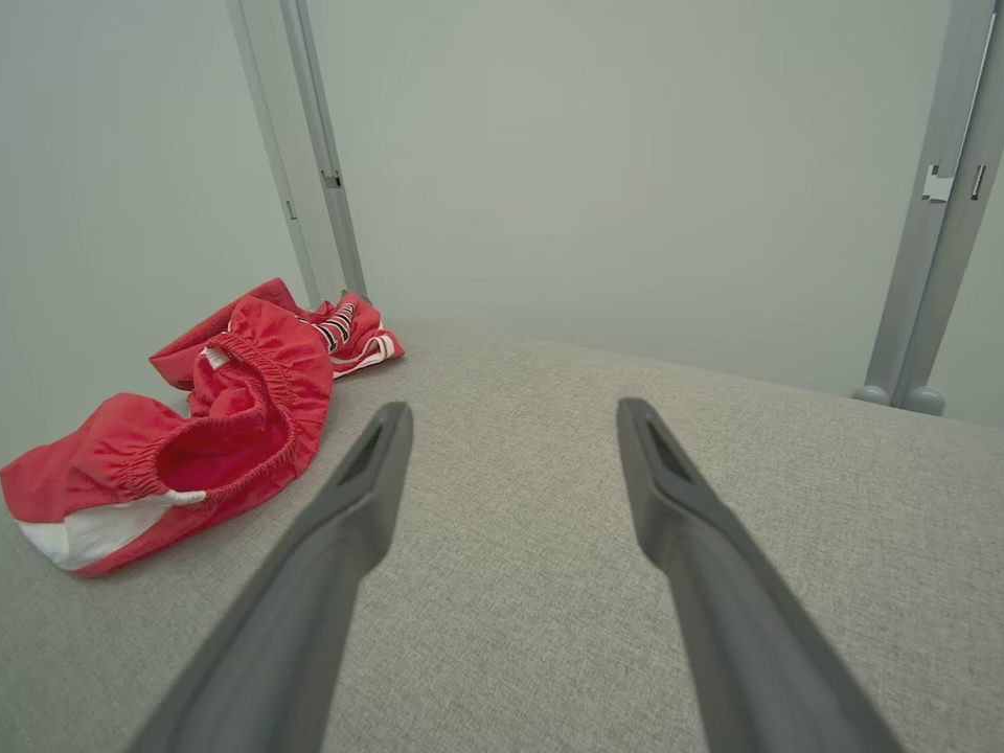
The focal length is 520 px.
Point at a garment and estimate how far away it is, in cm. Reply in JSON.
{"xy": [212, 419], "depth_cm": 30.5}
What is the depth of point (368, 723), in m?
0.207
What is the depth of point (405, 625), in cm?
24.1
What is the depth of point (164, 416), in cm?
31.3
